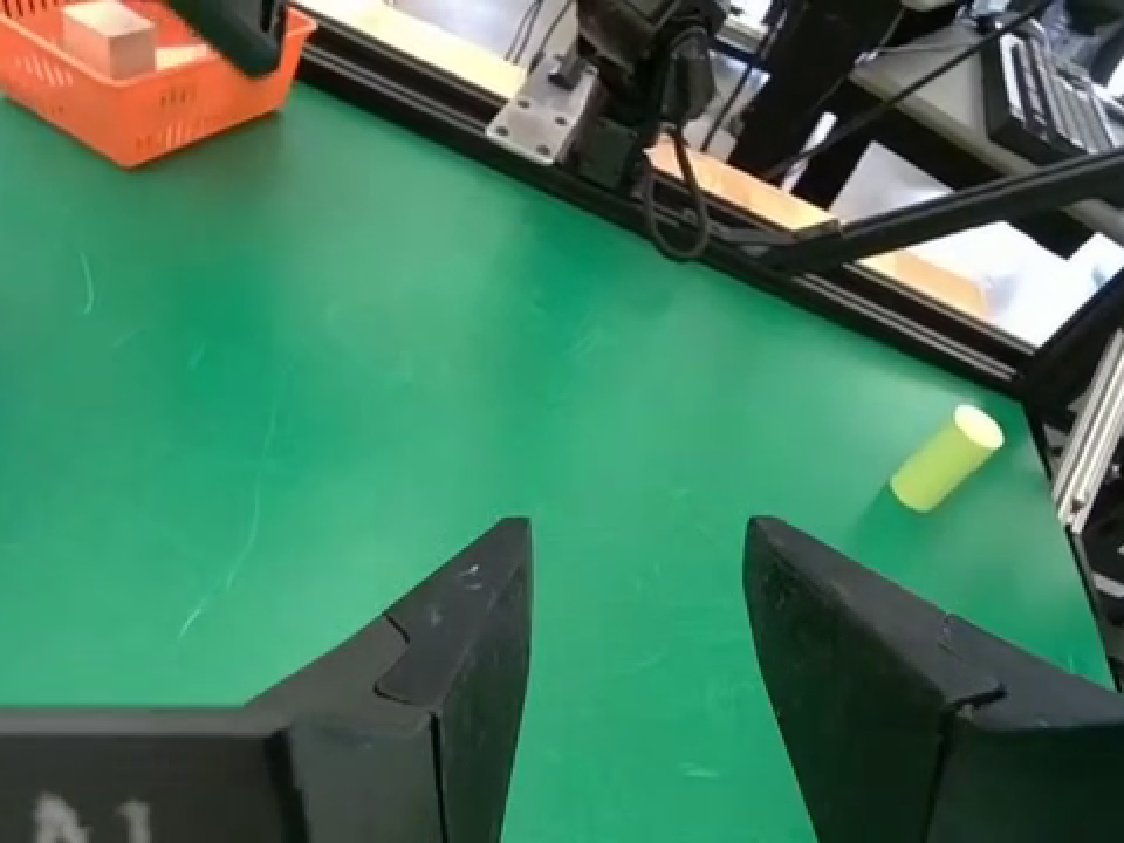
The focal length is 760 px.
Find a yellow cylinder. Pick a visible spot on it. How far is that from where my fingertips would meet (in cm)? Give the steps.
Where the fingertips would meet: at (638, 561), depth ~ 11.0 cm
Yellow cylinder: at (965, 443), depth ~ 40.7 cm
Forward = object depth - fingertip depth = 40.7 - 11.0 = 29.7 cm
Right of the fingertips ~ 20.4 cm
Down from the fingertips ~ -1.1 cm
Distance = sqrt(forward**2 + right**2 + down**2) = sqrt(29.7**2 + 20.4**2 + (-1.1)**2) = 36.0 cm
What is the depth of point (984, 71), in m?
0.882
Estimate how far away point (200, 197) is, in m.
0.404
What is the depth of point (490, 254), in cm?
45.9
